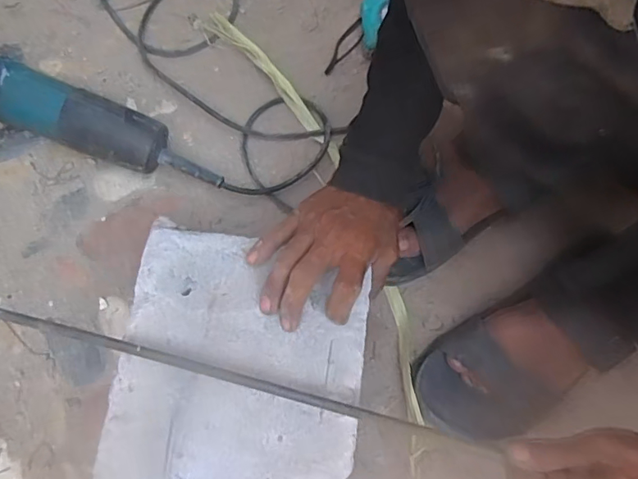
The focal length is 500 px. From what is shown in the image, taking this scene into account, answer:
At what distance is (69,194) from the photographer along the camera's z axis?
1.718ft

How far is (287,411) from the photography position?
40.3cm

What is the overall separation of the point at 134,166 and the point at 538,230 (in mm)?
439

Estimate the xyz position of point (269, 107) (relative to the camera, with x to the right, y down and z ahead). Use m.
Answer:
(-0.059, -0.153, 0.574)

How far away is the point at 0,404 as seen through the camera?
46.4cm

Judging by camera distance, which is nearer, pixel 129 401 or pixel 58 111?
pixel 129 401

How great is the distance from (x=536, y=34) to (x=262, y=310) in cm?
28.7

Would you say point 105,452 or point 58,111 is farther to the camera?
point 58,111

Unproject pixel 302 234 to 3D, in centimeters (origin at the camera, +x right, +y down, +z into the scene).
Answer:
(-1.6, -0.4, 42.4)

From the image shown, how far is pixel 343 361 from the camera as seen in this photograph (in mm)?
421

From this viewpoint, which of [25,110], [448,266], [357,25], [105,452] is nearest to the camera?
[105,452]

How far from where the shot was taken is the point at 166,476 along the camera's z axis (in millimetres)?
380

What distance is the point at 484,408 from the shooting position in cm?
50.4

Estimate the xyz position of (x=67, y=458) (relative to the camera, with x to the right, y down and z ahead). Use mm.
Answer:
(-240, 209, 463)

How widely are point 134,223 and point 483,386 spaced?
0.388 meters

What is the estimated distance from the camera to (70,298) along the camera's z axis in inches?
19.59

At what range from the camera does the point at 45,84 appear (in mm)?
482

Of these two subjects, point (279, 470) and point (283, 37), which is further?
point (283, 37)

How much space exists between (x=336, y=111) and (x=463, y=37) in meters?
0.368

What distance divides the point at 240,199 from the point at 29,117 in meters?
0.229

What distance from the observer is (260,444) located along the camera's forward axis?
397 millimetres

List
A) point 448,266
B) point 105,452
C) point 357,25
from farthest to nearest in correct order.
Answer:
point 357,25
point 448,266
point 105,452

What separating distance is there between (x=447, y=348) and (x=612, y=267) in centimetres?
16.1
